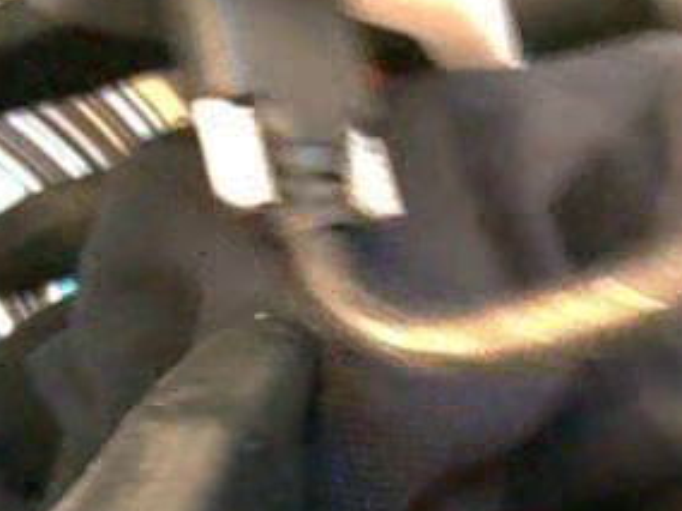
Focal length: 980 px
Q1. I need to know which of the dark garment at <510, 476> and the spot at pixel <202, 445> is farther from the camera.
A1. The dark garment at <510, 476> lies farther out.

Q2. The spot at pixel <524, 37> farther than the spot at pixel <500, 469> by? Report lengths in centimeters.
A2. 3.7 cm behind.

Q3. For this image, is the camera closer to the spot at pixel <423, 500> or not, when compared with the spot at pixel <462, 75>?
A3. yes

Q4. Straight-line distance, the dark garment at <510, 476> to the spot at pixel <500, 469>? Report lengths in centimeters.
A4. About 0.4 cm apart.

